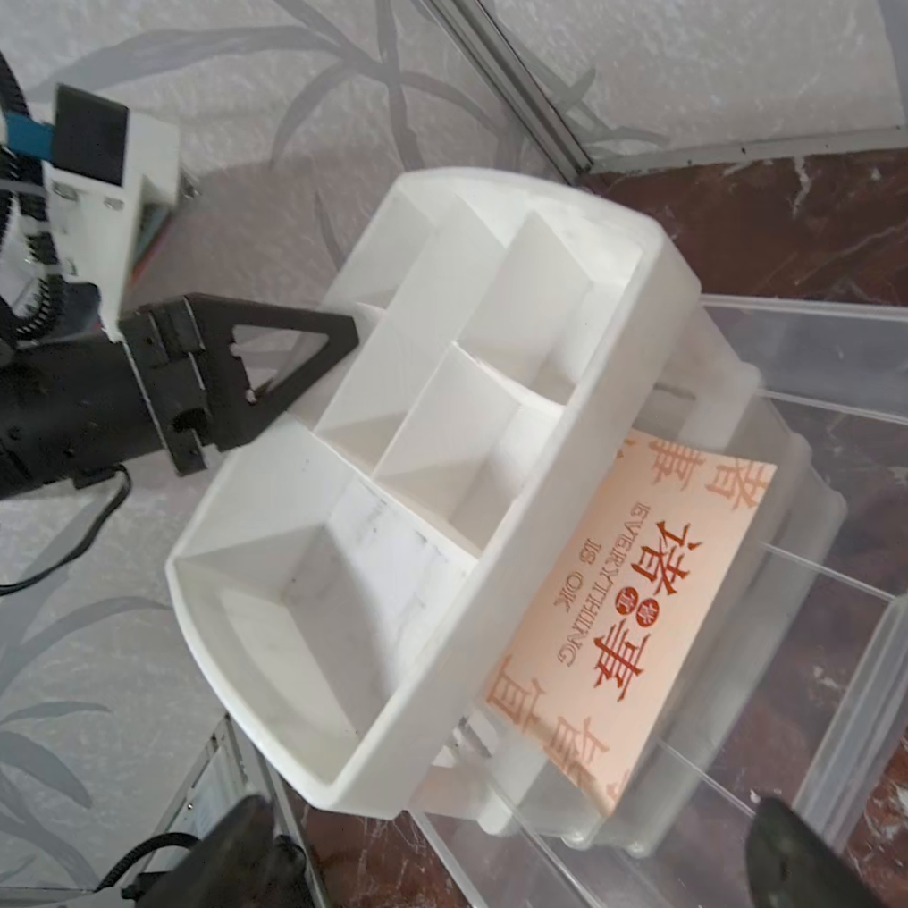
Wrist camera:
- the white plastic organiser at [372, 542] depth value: 0.310 metres
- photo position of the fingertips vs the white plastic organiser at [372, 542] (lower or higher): lower
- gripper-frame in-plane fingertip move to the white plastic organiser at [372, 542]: left: 0.070 metres, then down: 0.079 metres
